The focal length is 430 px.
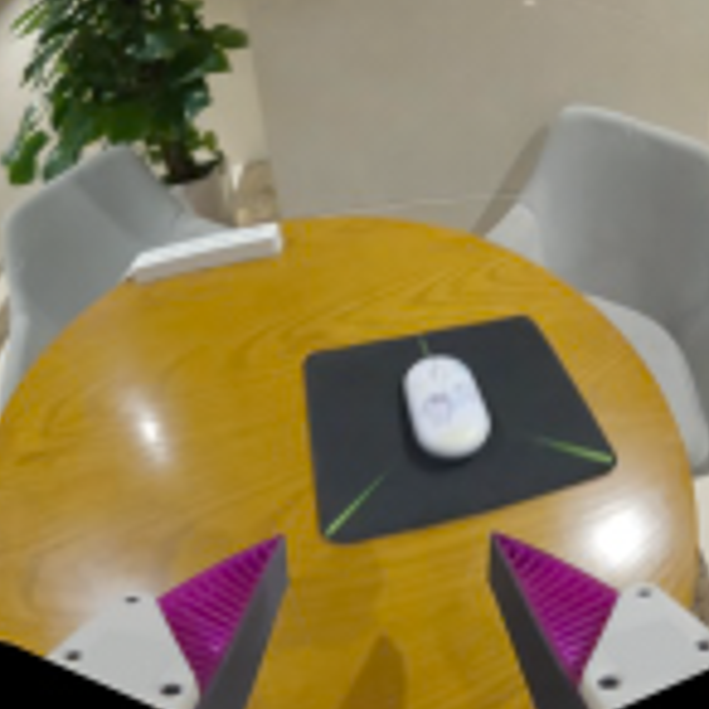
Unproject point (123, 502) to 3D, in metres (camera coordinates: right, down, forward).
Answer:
(-0.214, 0.130, 0.329)

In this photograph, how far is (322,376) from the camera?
405 millimetres

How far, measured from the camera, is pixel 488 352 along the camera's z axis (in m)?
0.400

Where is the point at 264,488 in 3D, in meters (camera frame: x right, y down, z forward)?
(-0.074, 0.107, 0.328)

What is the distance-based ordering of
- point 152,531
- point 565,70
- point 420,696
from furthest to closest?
point 565,70 > point 152,531 > point 420,696

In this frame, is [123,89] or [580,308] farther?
[123,89]

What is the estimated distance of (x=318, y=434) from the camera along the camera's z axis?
1.174ft

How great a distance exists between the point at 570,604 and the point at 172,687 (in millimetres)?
104

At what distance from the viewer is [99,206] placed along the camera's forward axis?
988mm

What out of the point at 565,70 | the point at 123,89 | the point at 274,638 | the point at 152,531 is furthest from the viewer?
the point at 123,89

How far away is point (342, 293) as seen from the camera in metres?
0.495

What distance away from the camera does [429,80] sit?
829 mm

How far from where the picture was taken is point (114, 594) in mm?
266

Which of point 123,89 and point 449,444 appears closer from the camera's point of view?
point 449,444

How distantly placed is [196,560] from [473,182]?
105.9 cm

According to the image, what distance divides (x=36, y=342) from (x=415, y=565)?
40.67 inches

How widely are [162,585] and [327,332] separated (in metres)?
0.296

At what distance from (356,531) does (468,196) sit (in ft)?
3.259

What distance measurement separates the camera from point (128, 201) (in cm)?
102.6

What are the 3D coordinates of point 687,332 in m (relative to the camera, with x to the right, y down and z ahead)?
(0.780, -0.067, 0.777)

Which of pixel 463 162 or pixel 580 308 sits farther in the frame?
pixel 463 162

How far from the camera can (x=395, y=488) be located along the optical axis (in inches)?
12.36

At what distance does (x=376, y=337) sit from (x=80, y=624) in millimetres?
406
